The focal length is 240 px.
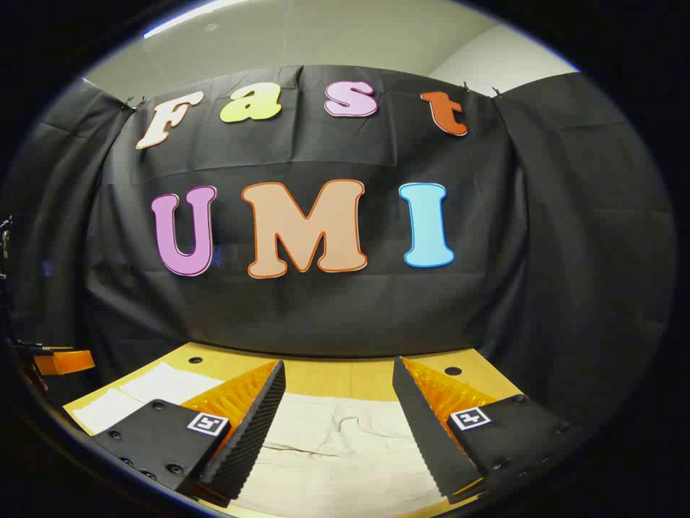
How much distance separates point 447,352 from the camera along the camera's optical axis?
673 millimetres

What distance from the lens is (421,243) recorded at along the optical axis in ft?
2.084

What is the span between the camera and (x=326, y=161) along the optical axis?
0.605 metres

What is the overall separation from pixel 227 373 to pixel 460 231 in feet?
2.801

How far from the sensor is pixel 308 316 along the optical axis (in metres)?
0.626

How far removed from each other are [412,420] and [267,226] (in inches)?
23.26

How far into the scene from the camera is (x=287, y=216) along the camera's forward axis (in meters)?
0.593

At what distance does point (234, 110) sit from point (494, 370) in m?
1.258

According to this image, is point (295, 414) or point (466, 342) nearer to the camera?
point (295, 414)

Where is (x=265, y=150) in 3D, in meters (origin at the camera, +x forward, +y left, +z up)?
(0.585, 0.230, 0.368)

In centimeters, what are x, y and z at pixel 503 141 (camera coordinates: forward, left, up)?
(66.8, -66.3, 55.7)

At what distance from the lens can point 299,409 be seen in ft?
1.385

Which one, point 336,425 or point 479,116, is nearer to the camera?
point 336,425

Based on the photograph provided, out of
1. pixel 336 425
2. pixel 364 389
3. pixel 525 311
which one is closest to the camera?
pixel 336 425

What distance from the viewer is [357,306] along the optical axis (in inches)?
24.62

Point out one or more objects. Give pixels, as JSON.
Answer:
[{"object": "trousers", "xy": [335, 446]}]

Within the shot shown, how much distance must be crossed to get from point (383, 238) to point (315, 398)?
51.1 centimetres

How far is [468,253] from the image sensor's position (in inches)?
25.32
